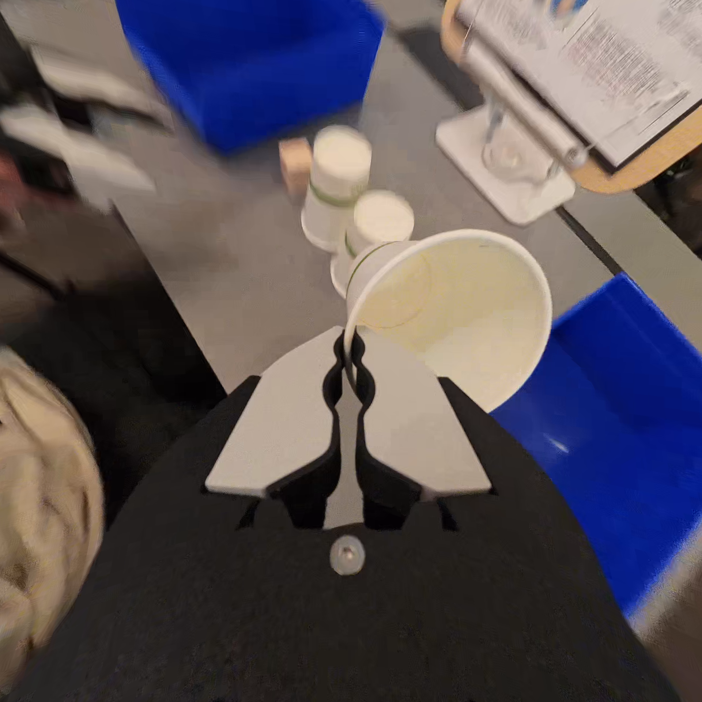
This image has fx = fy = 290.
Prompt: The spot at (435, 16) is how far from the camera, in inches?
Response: 23.9

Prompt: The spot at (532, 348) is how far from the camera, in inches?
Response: 5.3

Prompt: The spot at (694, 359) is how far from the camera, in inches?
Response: 12.4

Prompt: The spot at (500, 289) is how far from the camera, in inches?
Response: 5.4

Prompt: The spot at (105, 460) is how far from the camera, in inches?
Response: 16.1

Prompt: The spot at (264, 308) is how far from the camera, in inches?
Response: 14.3

